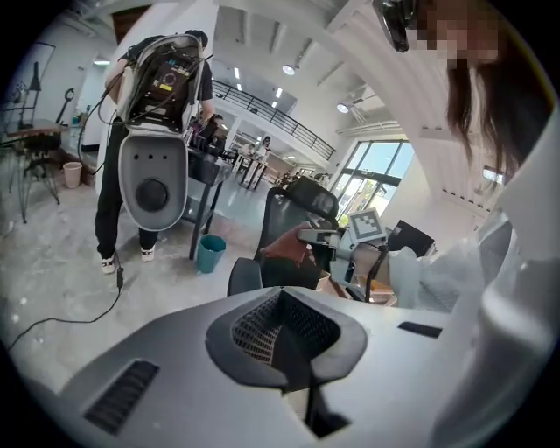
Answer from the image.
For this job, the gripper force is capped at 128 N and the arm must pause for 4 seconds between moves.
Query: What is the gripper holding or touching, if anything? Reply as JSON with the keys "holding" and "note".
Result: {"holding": null, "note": "No held object can be clearly made out in the photo."}
Query: what is distance between the surface at x=250, y=107 and the surface at x=217, y=217
No need to be exact.
Result: approx. 6.4 m
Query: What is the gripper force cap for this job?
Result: 128 N
Query: Determine whether the surface at x=247, y=113 is positioned at a distance of less than 12 m from the camera.
Result: yes
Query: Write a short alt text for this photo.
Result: A fisheye view of a bright, open workshop with a person standing behind opened-up equipment and an office chair nearby.
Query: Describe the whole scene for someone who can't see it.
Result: This is a wide, rounded view of a bright indoor workspace with a high white ceiling, large windows and an upper-level railing. A person in dark clothes stands at the left behind a piece of equipment with its inner parts exposed, and another person with long hair leans in at the upper right. A black mesh-backed chair, a waste bin and cluttered work areas fill the middle, with a grey surface in the foreground.
Query: What's the range from the camera to the teal bin at x=210, y=255? No need to be exact.
Result: approx. 0.9 m
